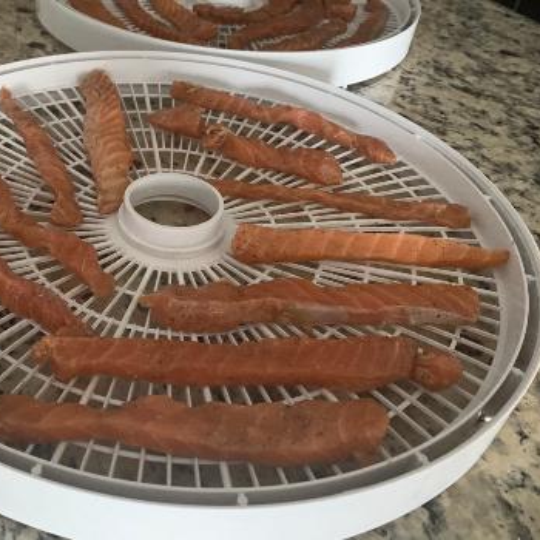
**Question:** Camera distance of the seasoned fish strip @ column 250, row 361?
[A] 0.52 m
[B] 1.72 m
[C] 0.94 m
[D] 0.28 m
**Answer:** [A] 0.52 m

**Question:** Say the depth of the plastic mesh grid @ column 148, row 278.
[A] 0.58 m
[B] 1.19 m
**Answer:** [A] 0.58 m

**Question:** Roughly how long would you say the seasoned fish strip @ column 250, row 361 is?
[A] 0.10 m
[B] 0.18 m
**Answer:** [B] 0.18 m

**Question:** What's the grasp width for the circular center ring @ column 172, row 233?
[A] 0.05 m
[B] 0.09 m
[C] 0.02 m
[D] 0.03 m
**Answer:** [A] 0.05 m

